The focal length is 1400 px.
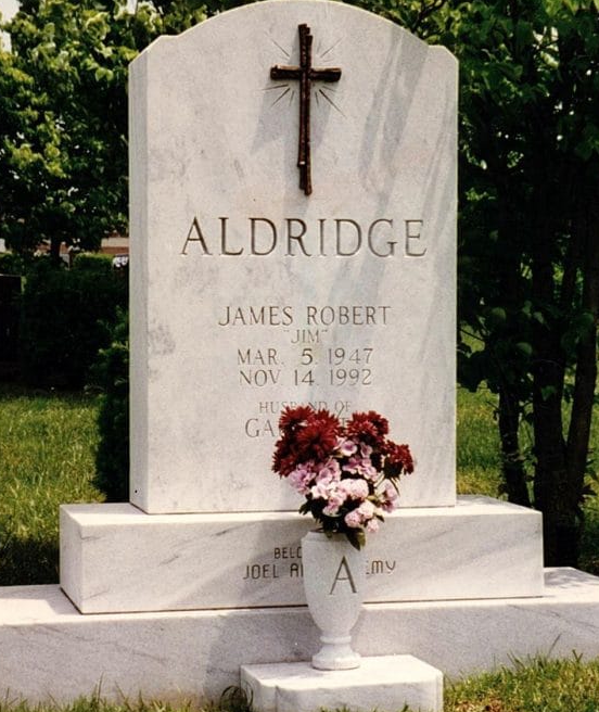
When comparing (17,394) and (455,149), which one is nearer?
(455,149)

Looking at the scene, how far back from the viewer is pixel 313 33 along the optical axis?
5.90 metres

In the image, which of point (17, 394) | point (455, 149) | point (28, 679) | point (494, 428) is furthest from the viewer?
point (17, 394)

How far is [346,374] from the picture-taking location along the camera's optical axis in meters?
5.95

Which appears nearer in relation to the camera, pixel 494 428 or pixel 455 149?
pixel 455 149

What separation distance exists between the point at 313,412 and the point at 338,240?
938mm

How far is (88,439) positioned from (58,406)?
8.74 ft

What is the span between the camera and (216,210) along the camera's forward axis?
18.9ft

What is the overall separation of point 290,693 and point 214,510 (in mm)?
1026

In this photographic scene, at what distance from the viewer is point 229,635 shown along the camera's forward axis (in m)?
5.43

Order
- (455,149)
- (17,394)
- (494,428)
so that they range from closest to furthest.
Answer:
(455,149) → (494,428) → (17,394)

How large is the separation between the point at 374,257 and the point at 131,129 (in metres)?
1.18

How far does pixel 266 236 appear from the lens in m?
5.83

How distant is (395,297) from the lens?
5999mm

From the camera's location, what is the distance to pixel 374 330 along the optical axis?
598 centimetres

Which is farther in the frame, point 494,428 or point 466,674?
point 494,428

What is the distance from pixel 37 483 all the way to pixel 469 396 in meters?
6.04

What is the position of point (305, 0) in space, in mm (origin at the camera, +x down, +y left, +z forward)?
(-1491, -25, 5876)

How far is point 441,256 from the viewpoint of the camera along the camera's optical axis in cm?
607

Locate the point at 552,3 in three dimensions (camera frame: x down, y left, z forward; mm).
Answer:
(-1491, -1073, 5943)

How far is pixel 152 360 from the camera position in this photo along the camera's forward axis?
568 centimetres

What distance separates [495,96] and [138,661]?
10.5ft

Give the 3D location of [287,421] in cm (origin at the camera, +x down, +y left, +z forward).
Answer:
(24, 5, 523)
